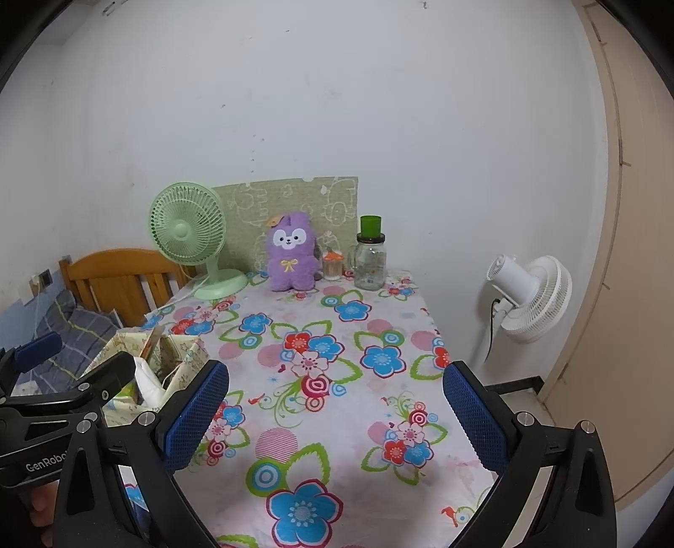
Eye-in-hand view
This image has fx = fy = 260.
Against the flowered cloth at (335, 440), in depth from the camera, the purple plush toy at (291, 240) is farther.
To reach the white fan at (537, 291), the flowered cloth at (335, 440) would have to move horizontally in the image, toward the right.
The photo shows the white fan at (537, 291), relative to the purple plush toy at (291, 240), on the right.
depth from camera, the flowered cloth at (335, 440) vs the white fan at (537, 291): closer
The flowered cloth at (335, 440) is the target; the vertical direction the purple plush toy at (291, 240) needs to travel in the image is down.
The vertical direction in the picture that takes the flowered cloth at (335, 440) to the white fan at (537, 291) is up.
